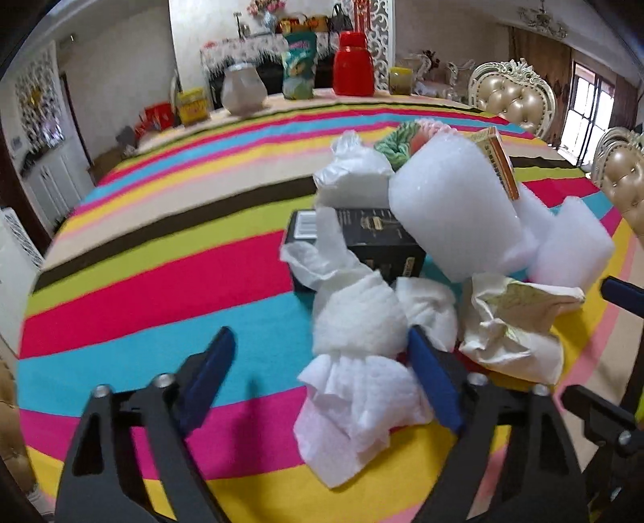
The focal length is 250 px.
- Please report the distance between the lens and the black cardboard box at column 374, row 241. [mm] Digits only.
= 142
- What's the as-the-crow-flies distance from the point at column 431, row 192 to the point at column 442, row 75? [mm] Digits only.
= 4205
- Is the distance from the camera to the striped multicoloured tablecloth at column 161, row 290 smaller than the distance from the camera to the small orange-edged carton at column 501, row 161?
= nope
